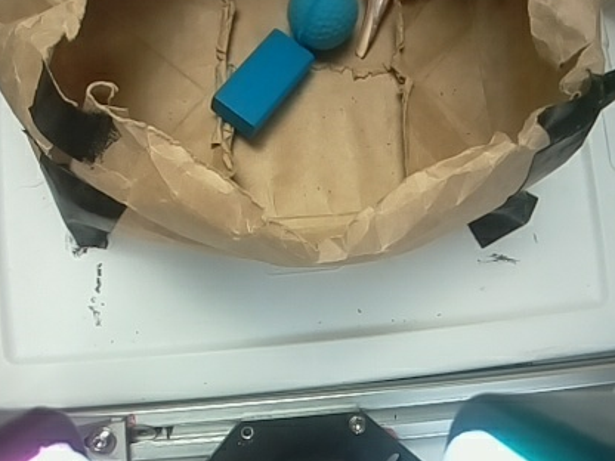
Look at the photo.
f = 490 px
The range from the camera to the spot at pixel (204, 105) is 28 cm.
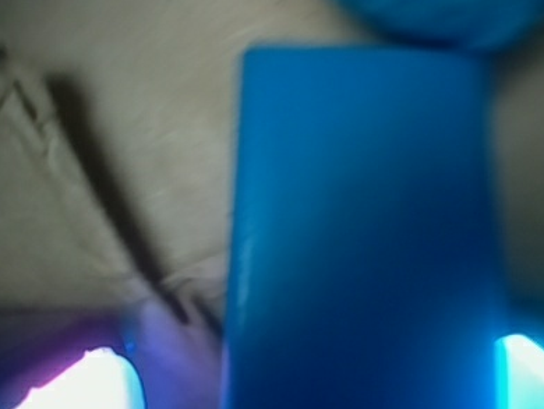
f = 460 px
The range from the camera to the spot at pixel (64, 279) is 7 cm.
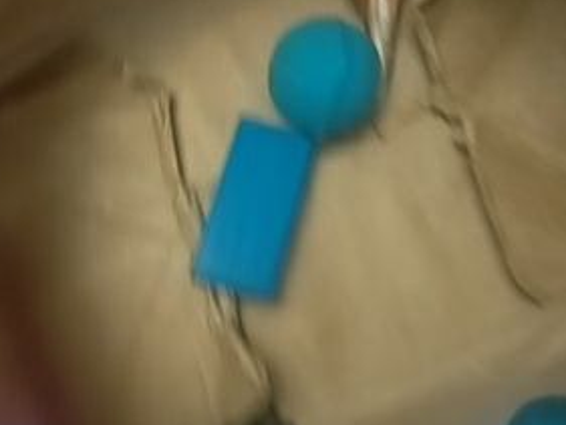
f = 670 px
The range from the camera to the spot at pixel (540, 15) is 25 cm.
